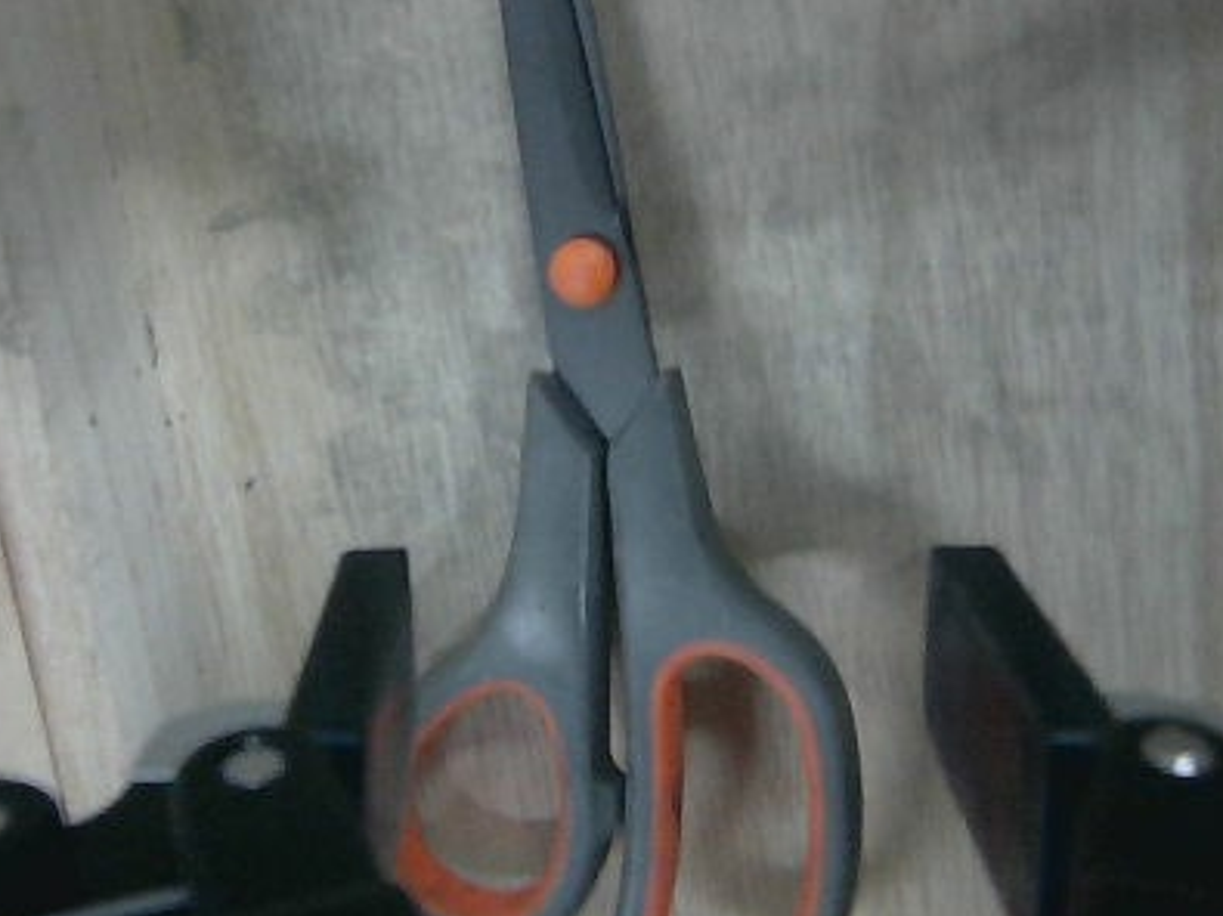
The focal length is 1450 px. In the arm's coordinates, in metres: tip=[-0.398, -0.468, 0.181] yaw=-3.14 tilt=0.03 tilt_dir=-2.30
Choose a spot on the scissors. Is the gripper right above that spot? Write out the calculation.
Scissors: at (580, 273)
Where the gripper would land: (650, 460)
Error right in the image ≈ -0.010 m
Error up in the image ≈ 0.027 m
Image right, in the arm's axes = (cos(yaw), sin(yaw)) = (cos(-3.14), sin(-3.14)) = (-1.000, -0.002)
Image up, in the arm's axes = (-sin(yaw), cos(yaw)) = (0.002, -1.000)
Move = error right · image right + error up · image up = -0.010 · (-1.000, -0.002) + 0.027 · (0.002, -1.000) = (0.010, -0.027) m
Target = tip + move = (-0.398, -0.468) + (0.010, -0.027) = (-0.388, -0.495) m
Distance to move = √(0.010² + (-0.027)²) = 0.029 m
Lined up (within 0.02 m)? 0.029 ≥ 0.02, so no
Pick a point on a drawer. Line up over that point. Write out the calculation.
Drawer: at (1100, 72)
Where the gripper would land: (650, 460)
Error right in the image ≈ 0.066 m
Error up in the image ≈ 0.054 m
Image right, in the arm's axes = (cos(yaw), sin(yaw)) = (cos(-3.14), sin(-3.14)) = (-1.000, -0.002)
Image up, in the arm's axes = (-sin(yaw), cos(yaw)) = (0.002, -1.000)
Move = error right · image right + error up · image up = 0.066 · (-1.000, -0.002) + 0.054 · (0.002, -1.000) = (-0.066, -0.054) m
Target = tip + move = (-0.398, -0.468) + (-0.066, -0.054) = (-0.464, -0.522) m
Distance to move = √((-0.066)² + (-0.054)²) = 0.085 m
Already lined up (within 0.02 m)? 0.085 ≥ 0.02, so no
